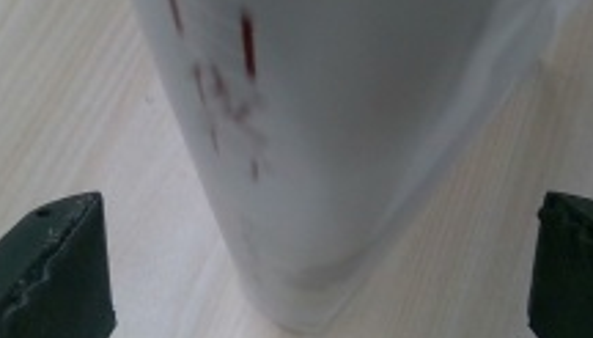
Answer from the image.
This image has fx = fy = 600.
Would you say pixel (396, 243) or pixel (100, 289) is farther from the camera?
Ranking pixel (396, 243) and pixel (100, 289) by depth, the farther comes out as pixel (396, 243).
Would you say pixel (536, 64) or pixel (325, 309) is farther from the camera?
Ranking pixel (536, 64) and pixel (325, 309) by depth, the farther comes out as pixel (536, 64).
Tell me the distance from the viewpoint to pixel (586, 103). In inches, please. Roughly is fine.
From where the picture was taken, pixel (586, 103) is about 10 inches away.
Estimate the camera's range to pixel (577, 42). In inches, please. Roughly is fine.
In camera coordinates, pixel (577, 42) has a depth of 10 inches.
